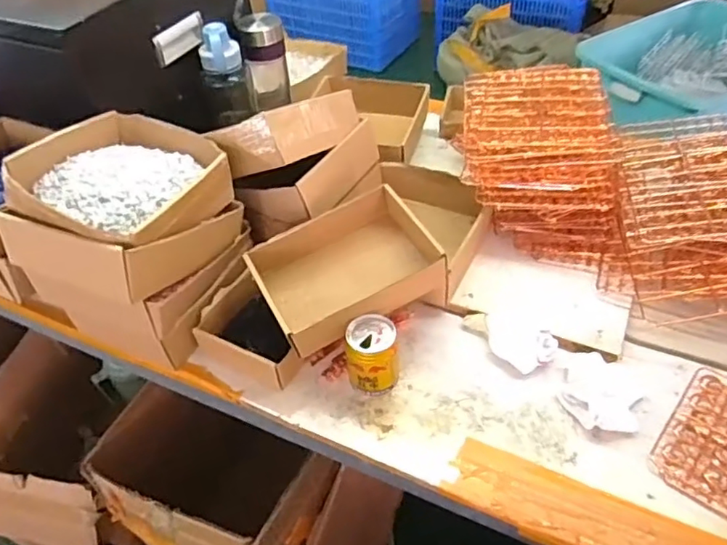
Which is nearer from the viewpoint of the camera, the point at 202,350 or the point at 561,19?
the point at 202,350

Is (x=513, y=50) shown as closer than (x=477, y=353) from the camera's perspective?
No

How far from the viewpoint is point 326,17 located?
234.9cm

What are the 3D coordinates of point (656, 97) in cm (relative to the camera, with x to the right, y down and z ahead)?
(81.4, -48.3, 159.5)

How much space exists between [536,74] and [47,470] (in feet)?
3.935

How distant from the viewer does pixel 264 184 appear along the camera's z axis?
29.92 inches

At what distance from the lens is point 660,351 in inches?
27.75

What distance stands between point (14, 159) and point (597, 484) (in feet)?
2.431

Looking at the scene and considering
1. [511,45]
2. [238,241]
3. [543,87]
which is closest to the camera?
[238,241]

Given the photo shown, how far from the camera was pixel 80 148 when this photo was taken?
29.05 inches

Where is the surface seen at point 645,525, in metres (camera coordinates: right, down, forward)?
(0.289, 0.259, 0.557)

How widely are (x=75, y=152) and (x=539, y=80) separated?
655 millimetres

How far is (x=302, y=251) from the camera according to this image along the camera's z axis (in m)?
0.758

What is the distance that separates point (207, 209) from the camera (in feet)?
2.306

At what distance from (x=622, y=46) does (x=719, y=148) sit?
1.235 meters

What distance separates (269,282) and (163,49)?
38.5 cm

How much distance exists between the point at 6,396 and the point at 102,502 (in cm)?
32.1

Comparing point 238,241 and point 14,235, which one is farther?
point 238,241

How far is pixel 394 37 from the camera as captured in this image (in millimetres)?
2396

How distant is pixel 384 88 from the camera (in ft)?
3.357

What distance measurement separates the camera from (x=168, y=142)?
30.88 inches

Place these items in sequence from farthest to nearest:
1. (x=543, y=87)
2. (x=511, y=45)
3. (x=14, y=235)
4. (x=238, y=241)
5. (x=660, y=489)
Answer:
(x=511, y=45), (x=543, y=87), (x=238, y=241), (x=14, y=235), (x=660, y=489)

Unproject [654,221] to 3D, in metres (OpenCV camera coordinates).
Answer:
(0.385, -0.065, 0.746)
